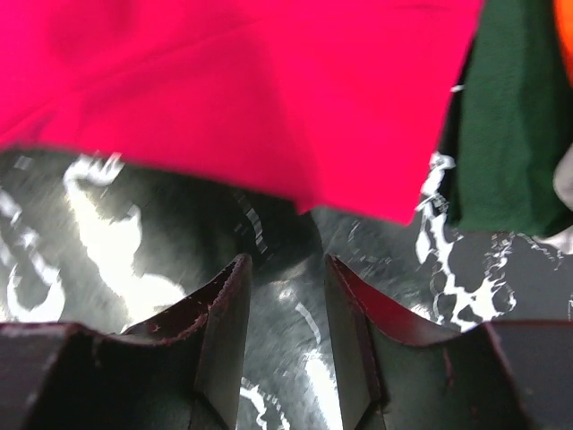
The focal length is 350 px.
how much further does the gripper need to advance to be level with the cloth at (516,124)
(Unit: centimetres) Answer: 5.3
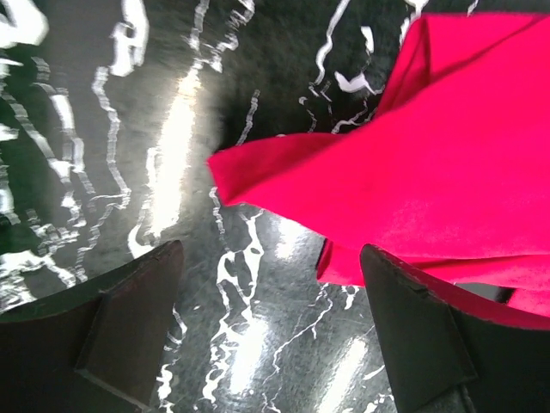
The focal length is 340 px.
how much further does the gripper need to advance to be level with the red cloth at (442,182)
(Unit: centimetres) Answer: 3.3
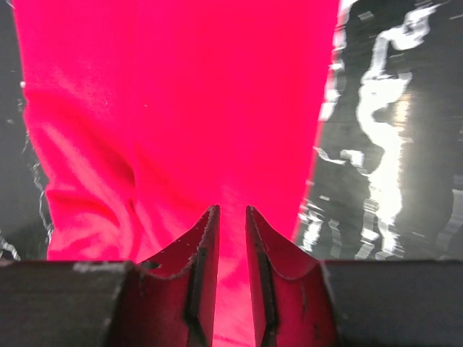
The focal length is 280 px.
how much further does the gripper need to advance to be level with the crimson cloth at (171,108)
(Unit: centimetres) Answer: 6.1
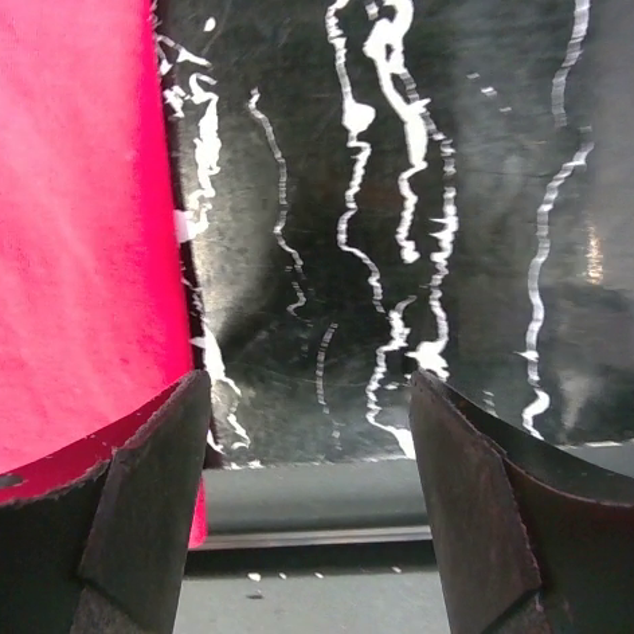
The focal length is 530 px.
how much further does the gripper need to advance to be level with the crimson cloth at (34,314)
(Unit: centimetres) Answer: 1.8
